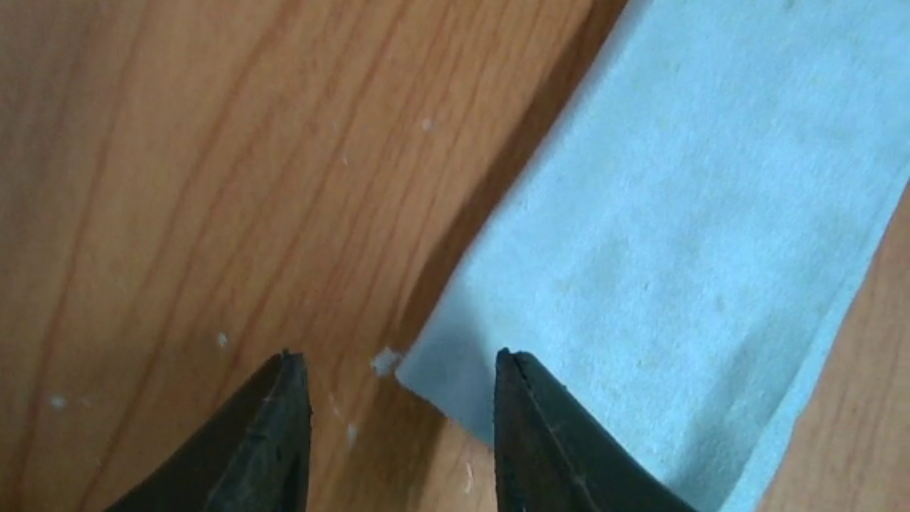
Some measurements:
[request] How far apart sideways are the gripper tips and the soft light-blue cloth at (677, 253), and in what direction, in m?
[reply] Estimate: 0.05m right.
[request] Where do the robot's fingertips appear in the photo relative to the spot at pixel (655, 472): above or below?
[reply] In the photo, the robot's fingertips are above the spot at pixel (655, 472).
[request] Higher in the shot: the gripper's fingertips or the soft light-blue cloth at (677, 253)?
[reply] The soft light-blue cloth at (677, 253) is higher in the shot.
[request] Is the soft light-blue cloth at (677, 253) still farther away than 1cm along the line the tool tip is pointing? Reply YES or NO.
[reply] YES
